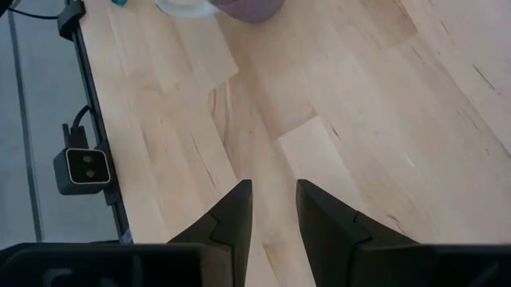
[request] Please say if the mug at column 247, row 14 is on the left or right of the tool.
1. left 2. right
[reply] 1
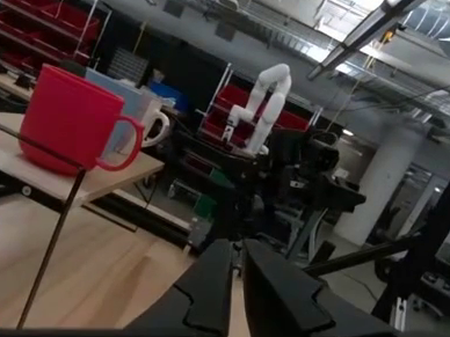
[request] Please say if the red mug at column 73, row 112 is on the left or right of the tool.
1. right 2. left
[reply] 2
